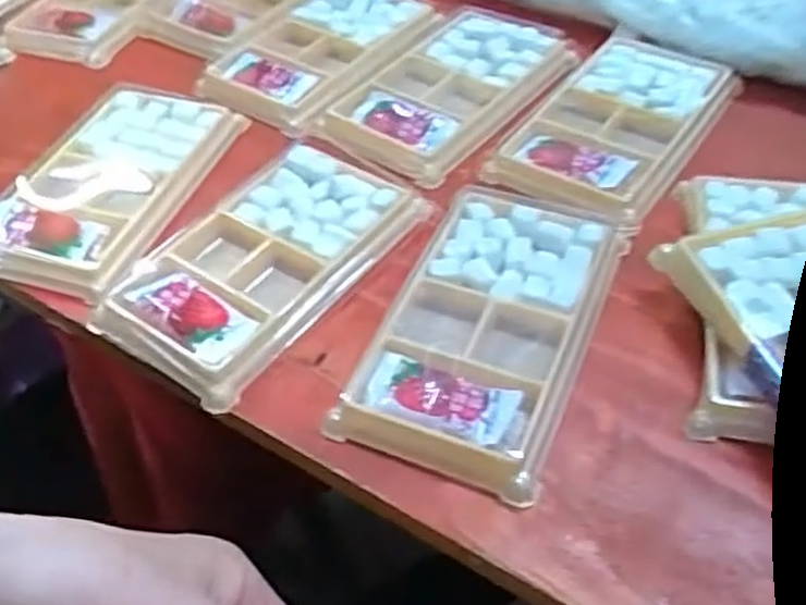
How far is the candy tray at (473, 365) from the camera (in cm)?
31.8
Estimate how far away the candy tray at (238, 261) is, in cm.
34.7
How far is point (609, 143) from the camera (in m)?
0.392
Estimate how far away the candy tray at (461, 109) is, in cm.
42.8
